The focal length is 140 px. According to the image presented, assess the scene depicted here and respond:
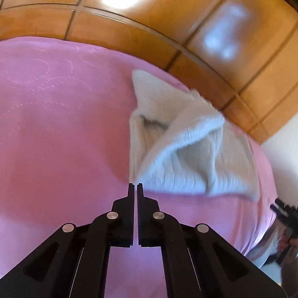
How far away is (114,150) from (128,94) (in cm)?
14.5

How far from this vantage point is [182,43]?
391 millimetres

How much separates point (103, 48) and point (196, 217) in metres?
0.506

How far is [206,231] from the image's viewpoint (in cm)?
6.6

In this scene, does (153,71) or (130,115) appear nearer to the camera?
(130,115)

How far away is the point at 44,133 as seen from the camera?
141 mm

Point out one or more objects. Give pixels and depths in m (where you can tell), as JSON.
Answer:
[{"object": "white wall", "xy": [297, 137]}, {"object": "glossy wooden panelled wall", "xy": [239, 57], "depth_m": 0.414}, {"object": "white knitted garment", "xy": [182, 149]}, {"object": "pink bedcover", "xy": [33, 137], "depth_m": 0.129}]

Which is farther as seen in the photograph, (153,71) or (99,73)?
(153,71)

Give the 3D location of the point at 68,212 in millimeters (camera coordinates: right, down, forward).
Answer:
(-79, 63, 113)

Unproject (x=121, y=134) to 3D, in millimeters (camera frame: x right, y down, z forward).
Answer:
(-40, -22, 205)

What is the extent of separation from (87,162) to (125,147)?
6.0 cm

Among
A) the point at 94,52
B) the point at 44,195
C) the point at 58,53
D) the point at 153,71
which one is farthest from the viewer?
the point at 153,71

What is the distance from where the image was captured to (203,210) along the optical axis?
220 mm

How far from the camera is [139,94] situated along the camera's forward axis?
0.256m

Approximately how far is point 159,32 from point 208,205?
517 mm

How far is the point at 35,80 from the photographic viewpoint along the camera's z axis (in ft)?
0.560

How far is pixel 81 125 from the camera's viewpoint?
0.177 m

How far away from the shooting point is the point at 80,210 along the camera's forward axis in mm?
120
